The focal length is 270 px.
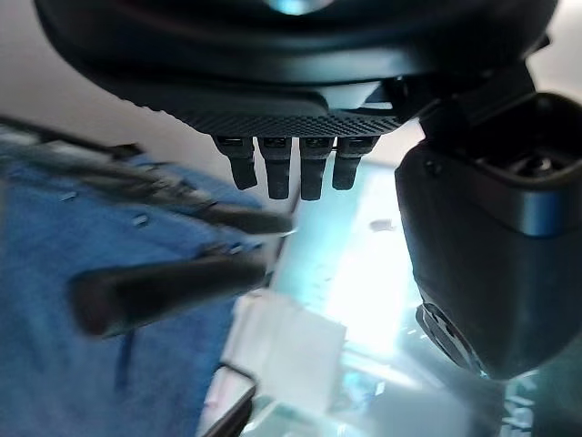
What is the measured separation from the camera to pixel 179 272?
15.9cm

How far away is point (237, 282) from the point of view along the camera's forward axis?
21.2 cm

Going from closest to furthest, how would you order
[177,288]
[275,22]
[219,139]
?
1. [275,22]
2. [219,139]
3. [177,288]

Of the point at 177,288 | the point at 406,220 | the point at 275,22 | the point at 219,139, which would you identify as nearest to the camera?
the point at 275,22

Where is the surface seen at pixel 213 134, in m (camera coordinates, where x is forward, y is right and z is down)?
(0.081, -0.027, -0.028)

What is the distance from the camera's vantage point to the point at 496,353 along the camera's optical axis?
66 millimetres

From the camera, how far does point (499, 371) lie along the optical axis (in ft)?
0.224

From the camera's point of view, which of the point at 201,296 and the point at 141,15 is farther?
the point at 201,296

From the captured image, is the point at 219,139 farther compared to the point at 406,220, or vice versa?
the point at 219,139

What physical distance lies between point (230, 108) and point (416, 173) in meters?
0.046

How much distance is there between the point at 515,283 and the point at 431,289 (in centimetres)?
2.6

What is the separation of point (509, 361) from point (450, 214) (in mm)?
38

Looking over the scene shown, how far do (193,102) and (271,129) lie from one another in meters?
0.023

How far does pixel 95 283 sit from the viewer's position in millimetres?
110

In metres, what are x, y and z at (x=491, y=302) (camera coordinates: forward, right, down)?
(0.061, 0.042, 0.017)

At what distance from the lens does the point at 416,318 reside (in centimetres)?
10.2

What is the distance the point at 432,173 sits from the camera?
0.205 ft

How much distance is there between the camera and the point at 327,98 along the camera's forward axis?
59 millimetres

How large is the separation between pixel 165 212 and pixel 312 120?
1.109 ft

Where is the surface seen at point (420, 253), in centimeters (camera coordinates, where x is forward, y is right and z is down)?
(7.7, 3.3, 0.7)

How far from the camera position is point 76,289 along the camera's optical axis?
0.367ft

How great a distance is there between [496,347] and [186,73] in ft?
0.299
